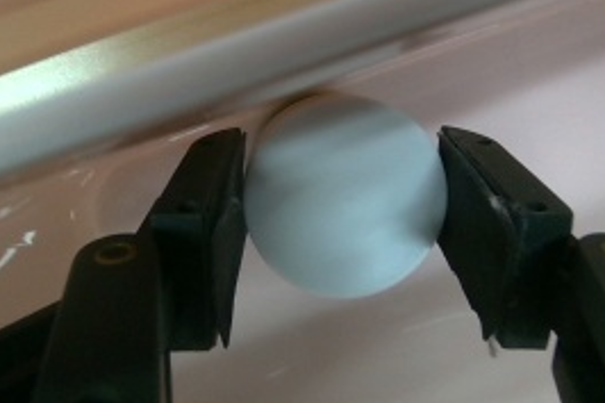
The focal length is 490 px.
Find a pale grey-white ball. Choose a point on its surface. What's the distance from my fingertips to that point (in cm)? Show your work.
Where the fingertips would meet: at (338, 165), depth ≈ 11.2 cm
Pale grey-white ball: at (342, 196), depth ≈ 9.1 cm
Forward = object depth - fingertip depth = 9.1 - 11.2 = -2.1 cm
Right of the fingertips ≈ -0.1 cm
Down from the fingertips ≈ 0.5 cm
Total distance = √(forward² + right² + down²) = √((-2.1)² + (-0.1)² + 0.5²) = 2.2 cm
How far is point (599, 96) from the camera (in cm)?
15.4
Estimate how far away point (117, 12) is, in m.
0.14
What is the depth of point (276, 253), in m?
0.09
